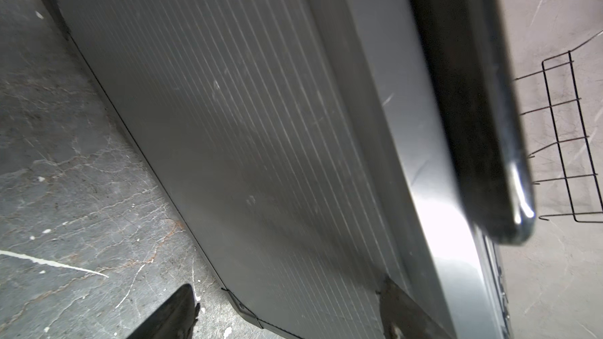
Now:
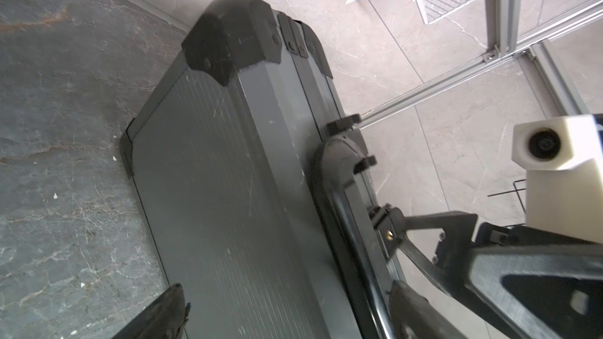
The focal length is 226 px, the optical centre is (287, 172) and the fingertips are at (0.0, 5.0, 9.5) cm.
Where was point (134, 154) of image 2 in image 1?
out of view
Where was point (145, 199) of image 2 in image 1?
[102, 77]
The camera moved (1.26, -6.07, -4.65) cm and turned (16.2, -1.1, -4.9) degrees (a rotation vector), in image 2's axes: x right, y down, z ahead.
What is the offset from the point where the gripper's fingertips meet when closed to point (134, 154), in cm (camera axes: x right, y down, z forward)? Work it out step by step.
In image 1: out of view, so can't triangulate
Estimated depth: about 23.2 cm
Right of the camera = (x - centre x) * depth / focal length = (134 - 287) * 23.2 / 226 = -15.7 cm
Down from the camera = (y - centre y) * depth / focal length = (154 - 172) * 23.2 / 226 = -1.8 cm
From the fingertips = (right, down, depth) - fingertips = (-15.7, -1.8, 23.2) - (0.0, 5.0, 9.5) = (-15.7, -6.8, 13.7) cm
Between the fingers? no
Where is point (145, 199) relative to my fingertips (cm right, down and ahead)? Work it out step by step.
In image 1: (102, 77)
Lens distortion: small, but non-square pixels can throw off triangulation
Estimated depth: about 24.1 cm
Right of the camera: about -15.1 cm
Down from the camera: about 2.7 cm
From the fingertips = (right, down, depth) - fingertips = (-15.1, 2.7, 24.1) - (0.0, 5.0, 9.5) = (-15.1, -2.3, 14.6) cm
Between the fingers? no
